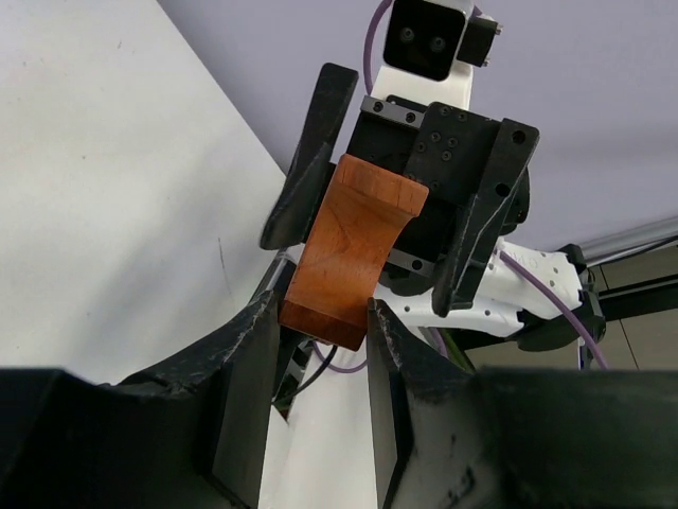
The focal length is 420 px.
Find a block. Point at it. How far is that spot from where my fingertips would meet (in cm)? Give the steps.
Where the fingertips would meet: pixel (322, 305), depth ≈ 14.9 cm
Block: pixel (353, 251), depth ≈ 14.9 cm
Forward = object depth − fingertip depth = 14.9 − 14.9 = 0.0 cm
Right of the fingertips ≈ 1.1 cm
Down from the fingertips ≈ -1.9 cm
Straight-line distance = √(forward² + right² + down²) = √(0.0² + 1.1² + (-1.9)²) = 2.2 cm
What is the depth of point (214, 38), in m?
0.627
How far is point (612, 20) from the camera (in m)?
0.508
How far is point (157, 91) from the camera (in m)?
0.530
